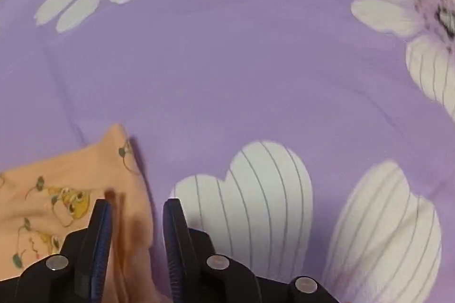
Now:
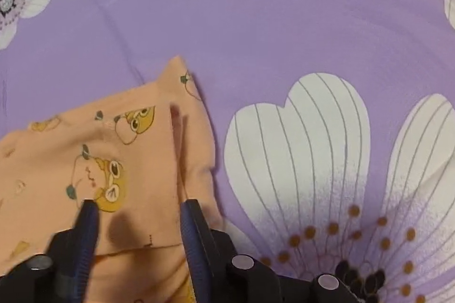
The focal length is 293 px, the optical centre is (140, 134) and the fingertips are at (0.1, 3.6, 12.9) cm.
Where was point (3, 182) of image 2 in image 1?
out of view
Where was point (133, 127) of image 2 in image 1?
[70, 211]
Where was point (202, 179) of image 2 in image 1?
[140, 258]
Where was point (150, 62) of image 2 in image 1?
[91, 121]
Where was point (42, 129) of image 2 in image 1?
out of view
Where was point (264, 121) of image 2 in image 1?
[203, 195]
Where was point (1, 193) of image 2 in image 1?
out of view
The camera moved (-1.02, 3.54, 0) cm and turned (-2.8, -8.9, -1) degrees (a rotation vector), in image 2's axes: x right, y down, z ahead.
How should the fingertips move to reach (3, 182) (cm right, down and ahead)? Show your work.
Match in image 1: out of view, so can't triangulate
Estimated depth ~ 21.7 cm
Right of the camera ~ -11.2 cm
Down from the camera ~ 3.9 cm
From the fingertips = (right, down, depth) - fingertips = (-11.2, 3.9, 21.7) - (0.1, 3.6, 12.9) = (-11.3, 0.3, 8.8) cm
Between the fingers? no
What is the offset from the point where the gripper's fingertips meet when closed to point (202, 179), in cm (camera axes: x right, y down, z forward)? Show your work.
Match in image 1: (140, 258)
Lens distortion: too large to triangulate
Estimated depth ~ 13.9 cm
Right of the camera = (x - centre x) * depth / focal length = (202 - 140) * 13.9 / 293 = 2.9 cm
Down from the camera = (y - centre y) * depth / focal length = (179 - 134) * 13.9 / 293 = 2.1 cm
From the fingertips = (right, down, depth) - fingertips = (2.9, 2.1, 13.9) - (0.1, 3.6, 12.9) = (2.8, -1.5, 1.0) cm
Between the fingers? maybe
